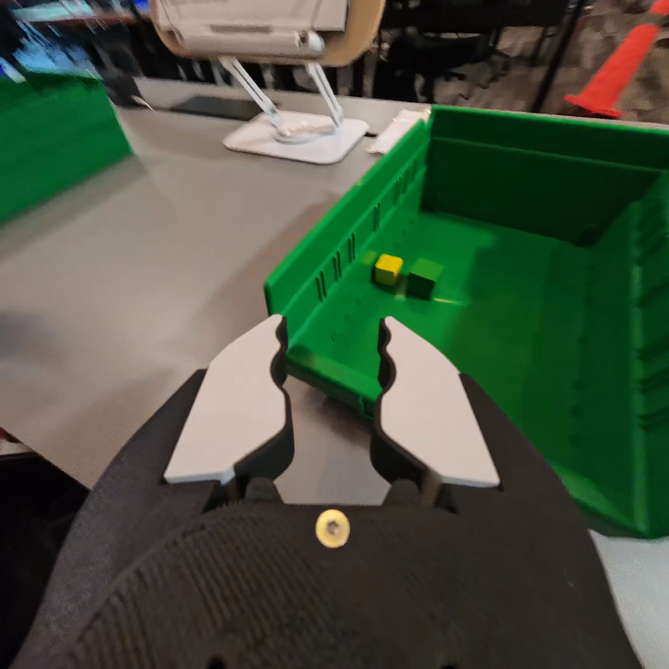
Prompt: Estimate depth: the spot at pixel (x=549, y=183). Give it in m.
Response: 0.276 m.

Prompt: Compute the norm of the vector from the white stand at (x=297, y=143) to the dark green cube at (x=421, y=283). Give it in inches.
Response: 15.4 in.

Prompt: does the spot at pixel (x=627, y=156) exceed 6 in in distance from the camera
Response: Yes.

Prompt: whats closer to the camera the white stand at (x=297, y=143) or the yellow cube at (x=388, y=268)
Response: The yellow cube.

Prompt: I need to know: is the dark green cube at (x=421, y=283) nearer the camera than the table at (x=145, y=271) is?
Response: Yes.

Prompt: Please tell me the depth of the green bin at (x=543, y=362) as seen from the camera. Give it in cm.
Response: 22.2 cm.

